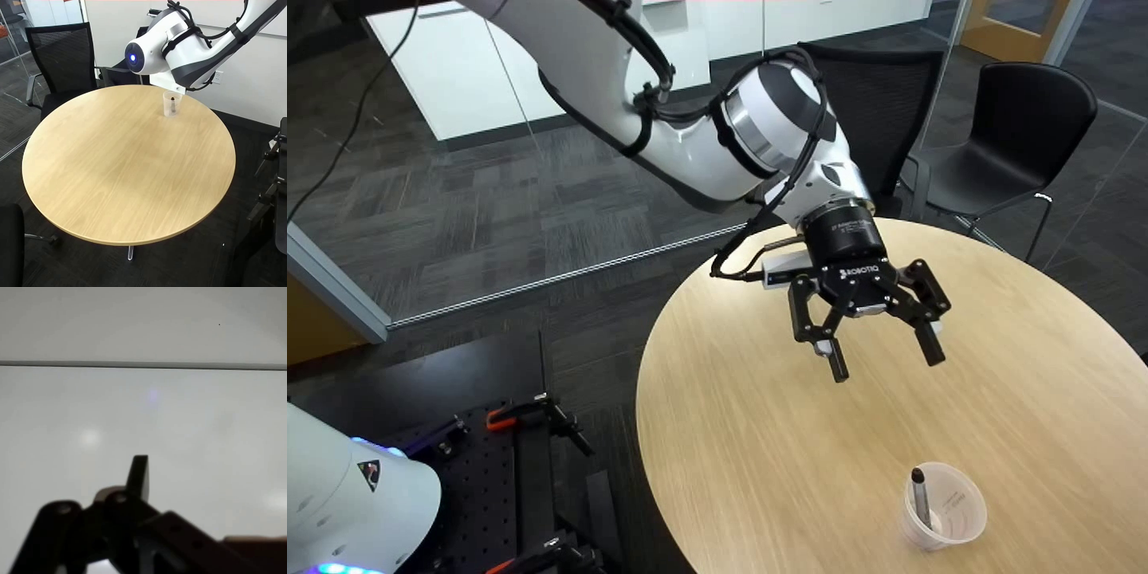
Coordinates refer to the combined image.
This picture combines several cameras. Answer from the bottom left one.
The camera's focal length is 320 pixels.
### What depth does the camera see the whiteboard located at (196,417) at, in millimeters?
1200 millimeters.

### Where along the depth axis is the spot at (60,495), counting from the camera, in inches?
53.6 inches.

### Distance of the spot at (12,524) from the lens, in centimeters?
143.1 centimeters.

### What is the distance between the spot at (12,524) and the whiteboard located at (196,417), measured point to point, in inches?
36.3 inches.

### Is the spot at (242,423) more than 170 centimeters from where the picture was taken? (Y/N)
N.

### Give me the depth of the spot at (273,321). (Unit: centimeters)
110.2 centimeters.

